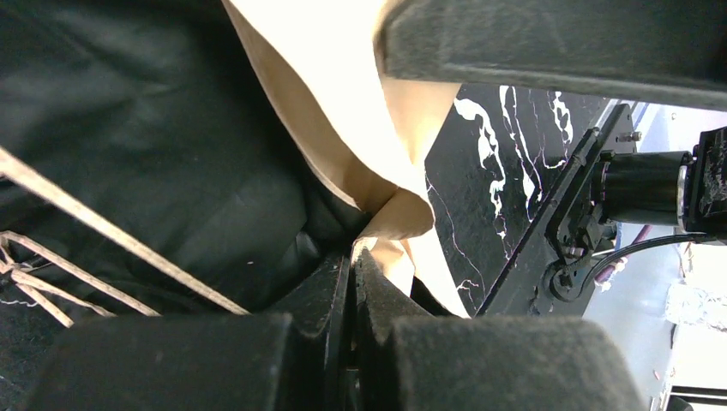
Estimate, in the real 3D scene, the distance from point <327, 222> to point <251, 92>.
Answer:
0.055 meters
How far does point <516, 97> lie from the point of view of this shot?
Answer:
0.245 meters
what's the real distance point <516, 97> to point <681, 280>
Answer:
0.595 meters
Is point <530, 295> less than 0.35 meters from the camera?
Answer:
yep
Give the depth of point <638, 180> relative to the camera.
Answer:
0.299 meters
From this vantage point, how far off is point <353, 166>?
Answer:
0.132 meters
